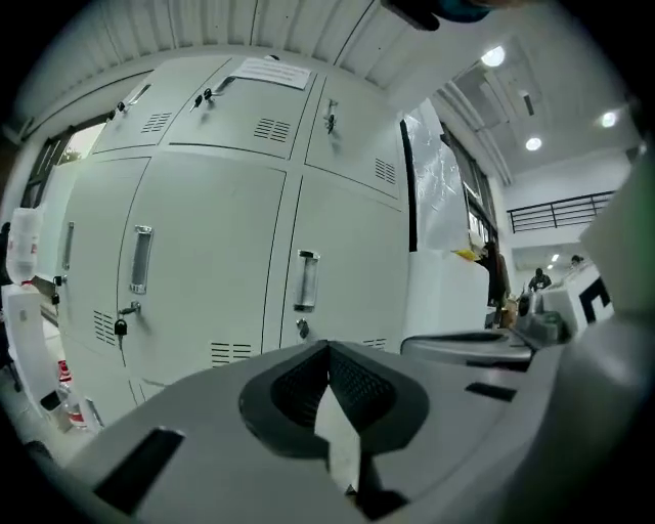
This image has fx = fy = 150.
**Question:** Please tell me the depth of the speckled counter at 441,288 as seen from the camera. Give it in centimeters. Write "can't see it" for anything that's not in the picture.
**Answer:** can't see it

